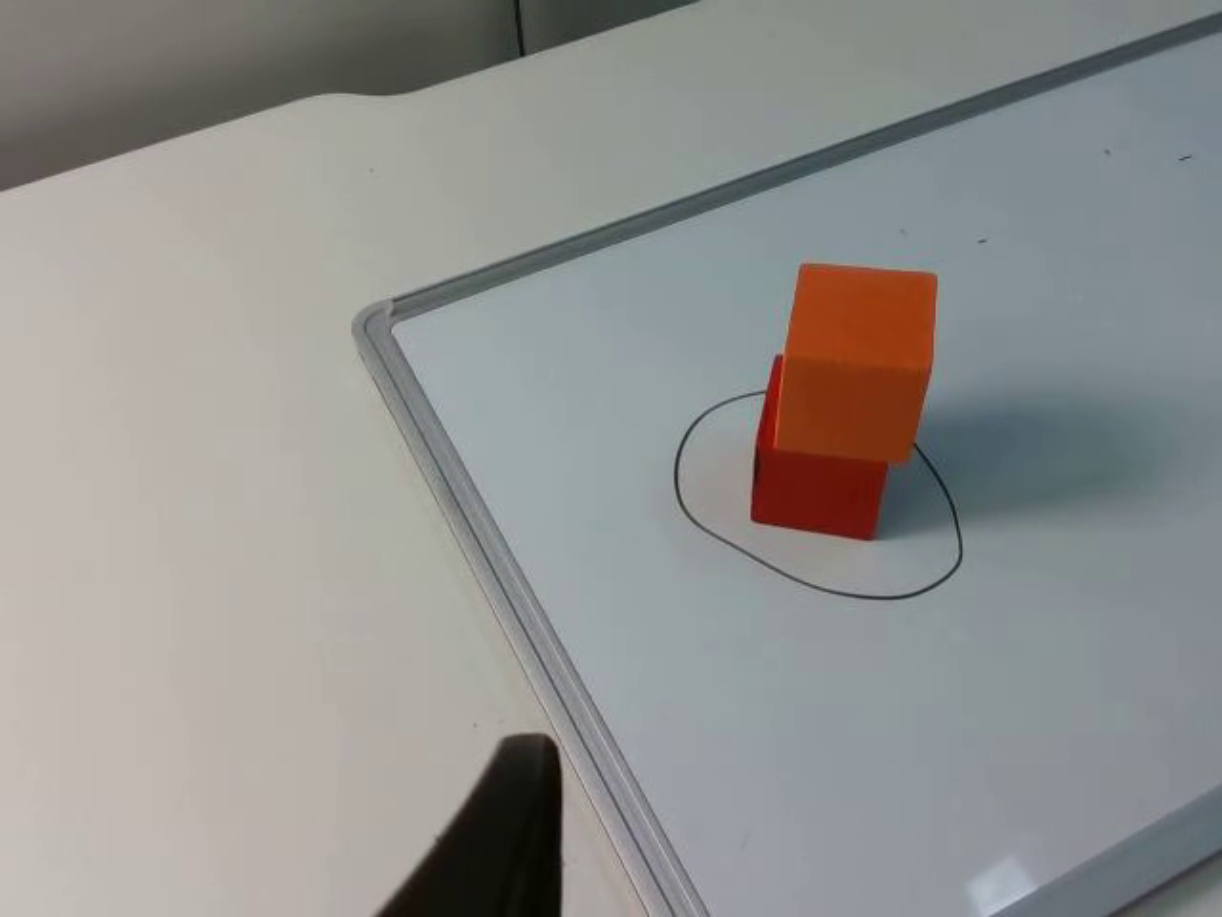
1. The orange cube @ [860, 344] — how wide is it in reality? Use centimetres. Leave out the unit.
4.9
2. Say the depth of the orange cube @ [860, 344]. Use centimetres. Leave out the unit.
39.9
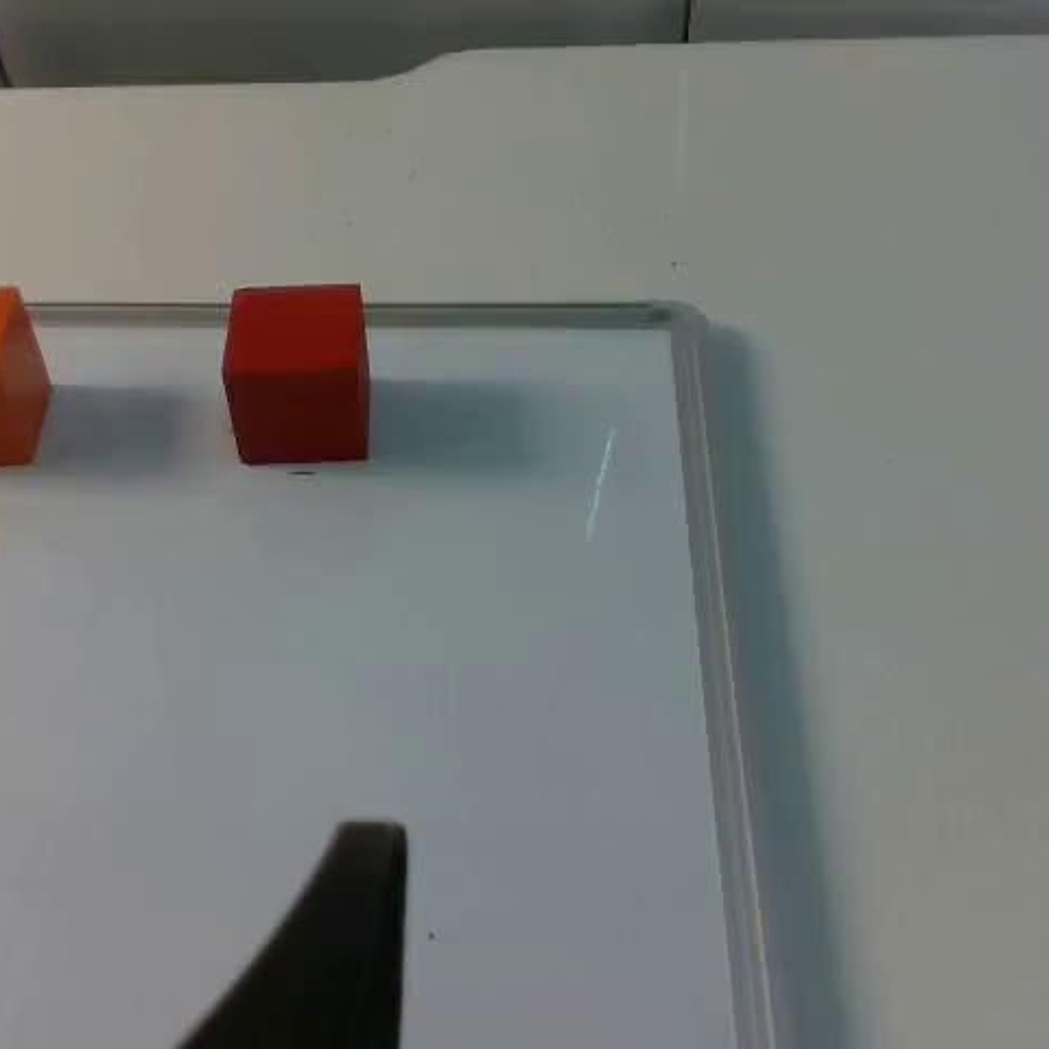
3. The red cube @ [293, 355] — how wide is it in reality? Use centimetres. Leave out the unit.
5.2
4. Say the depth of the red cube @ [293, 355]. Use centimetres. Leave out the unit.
48.7
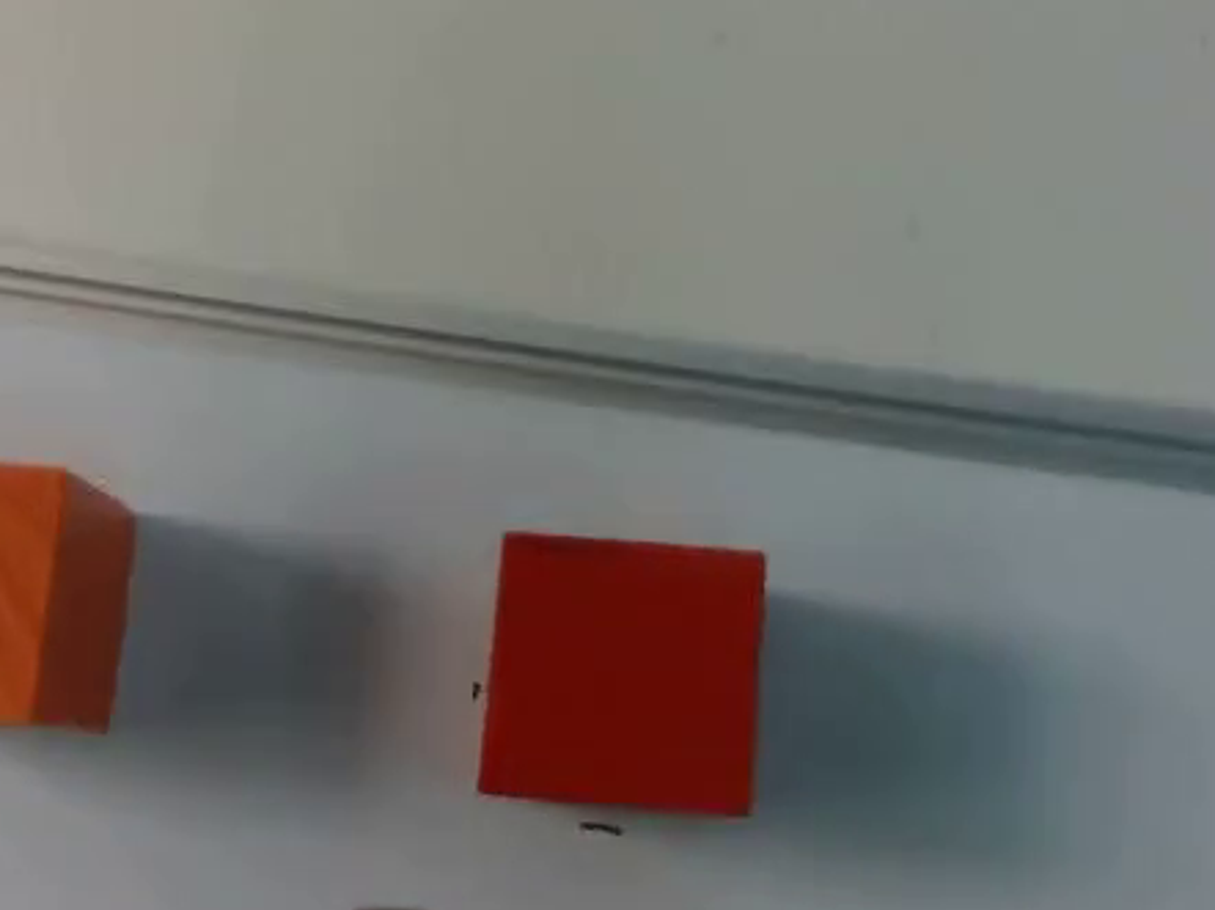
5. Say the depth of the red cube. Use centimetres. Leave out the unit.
31.5
